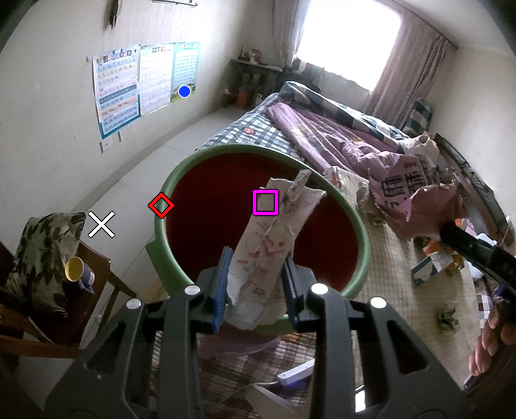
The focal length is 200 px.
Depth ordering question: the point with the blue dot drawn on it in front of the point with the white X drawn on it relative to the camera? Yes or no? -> No
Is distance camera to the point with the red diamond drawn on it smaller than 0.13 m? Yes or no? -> No
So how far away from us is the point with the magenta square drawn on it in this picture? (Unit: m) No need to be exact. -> 0.12 m
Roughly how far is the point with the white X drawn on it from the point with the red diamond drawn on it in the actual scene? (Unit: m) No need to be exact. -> 1.25 m
